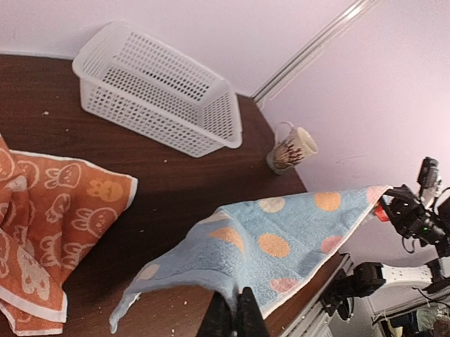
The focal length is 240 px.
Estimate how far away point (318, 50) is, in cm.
78.7
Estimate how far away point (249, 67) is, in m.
0.779
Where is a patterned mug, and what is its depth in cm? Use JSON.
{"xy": [299, 145], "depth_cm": 63.1}
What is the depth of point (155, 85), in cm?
54.8
